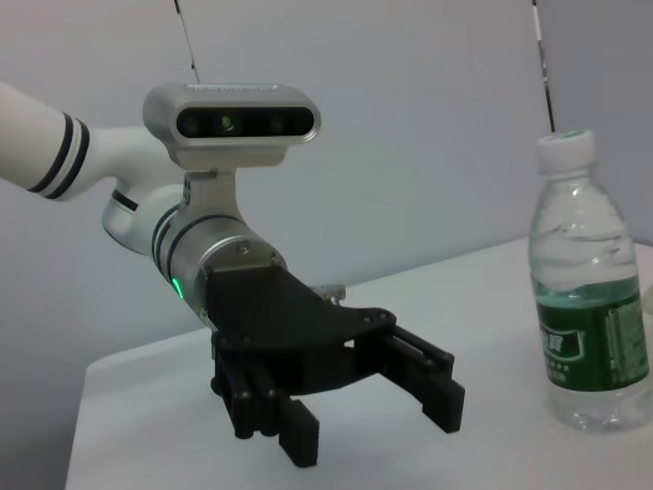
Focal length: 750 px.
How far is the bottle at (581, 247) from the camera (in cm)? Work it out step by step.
Physical span ≈ 18.1 cm
Opposite edges: (567, 133), (604, 431)
Span in pixels = √((604 - 567)² + (431 - 133)²) = 300 px
Distance = focal length · physical span / span in pixels = 750 · 18.1 / 300 = 45.3 cm
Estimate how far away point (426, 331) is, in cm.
69.8
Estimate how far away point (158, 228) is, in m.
0.488
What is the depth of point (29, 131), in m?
0.481
